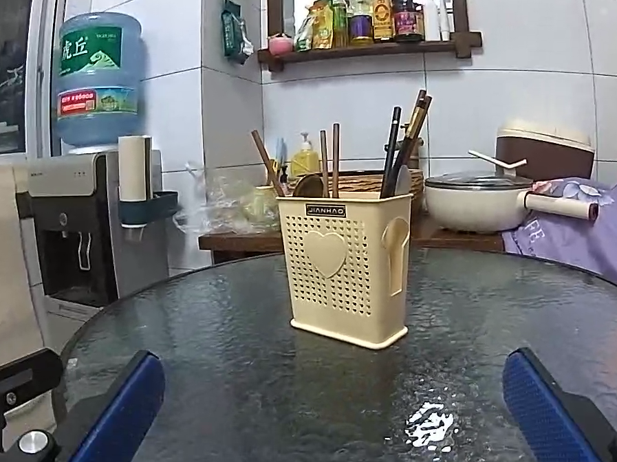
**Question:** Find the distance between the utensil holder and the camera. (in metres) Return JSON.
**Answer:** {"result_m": 0.427}

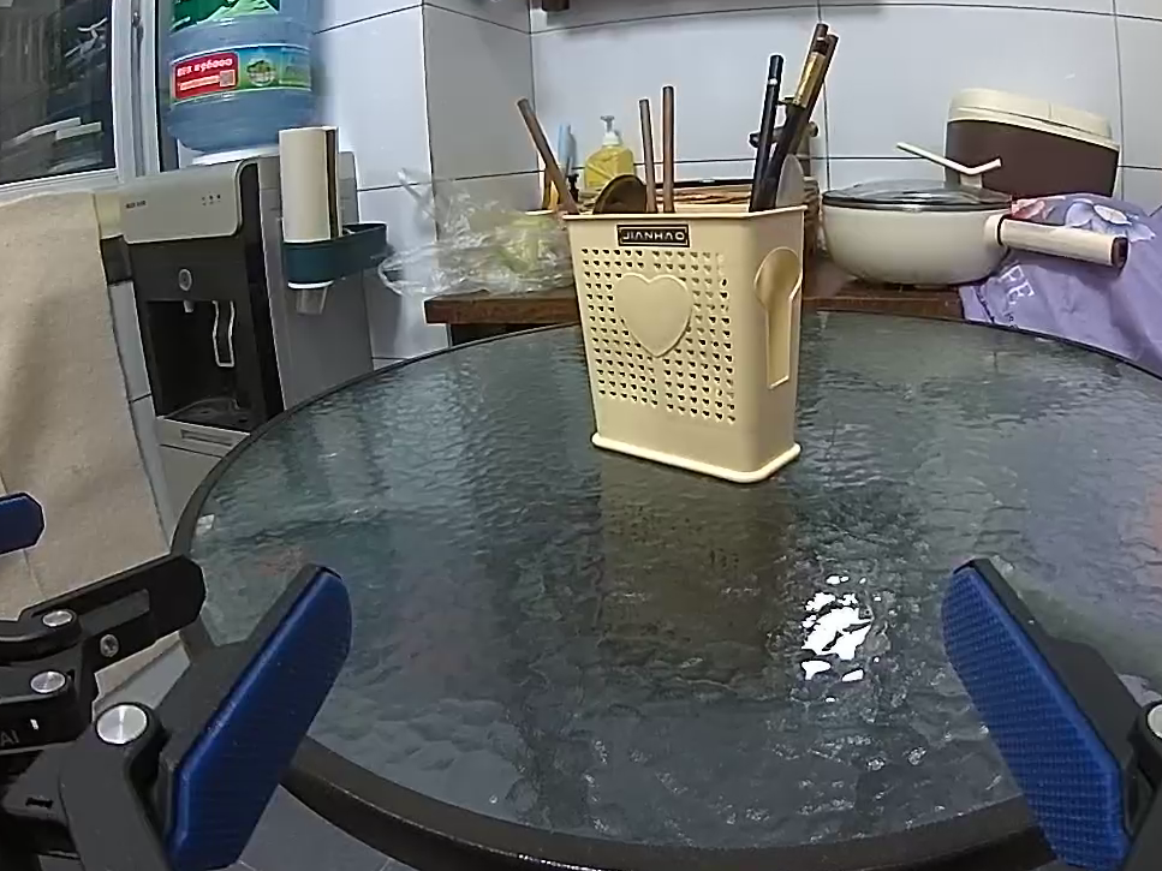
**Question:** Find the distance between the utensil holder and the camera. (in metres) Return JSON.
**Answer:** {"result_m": 0.417}

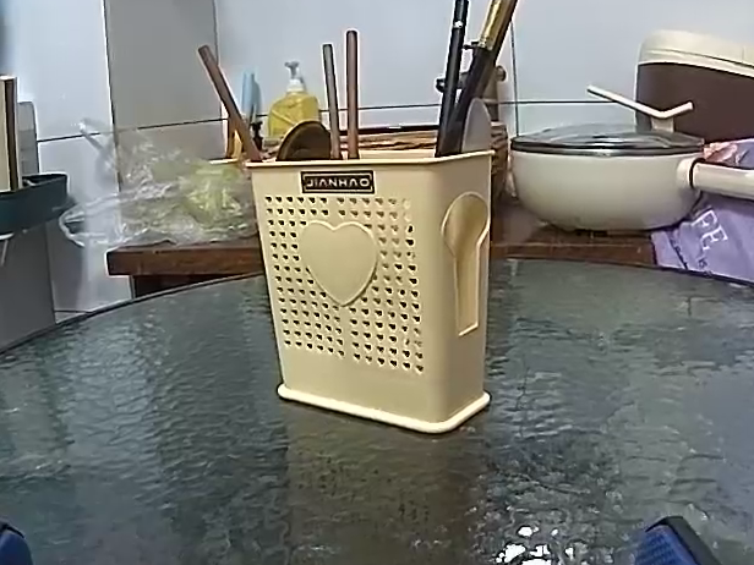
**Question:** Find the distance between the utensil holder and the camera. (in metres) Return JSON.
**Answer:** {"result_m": 0.418}

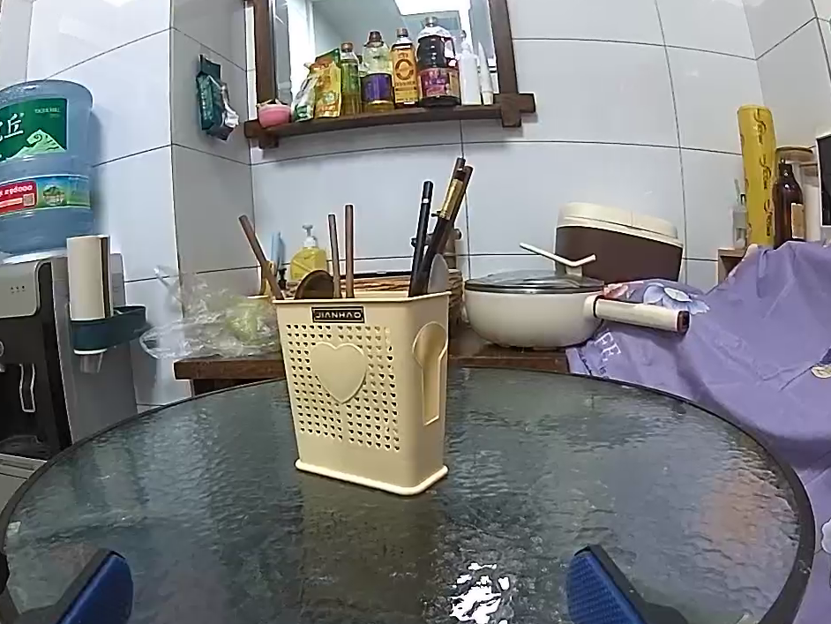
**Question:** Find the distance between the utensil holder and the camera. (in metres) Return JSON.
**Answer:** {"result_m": 0.420}

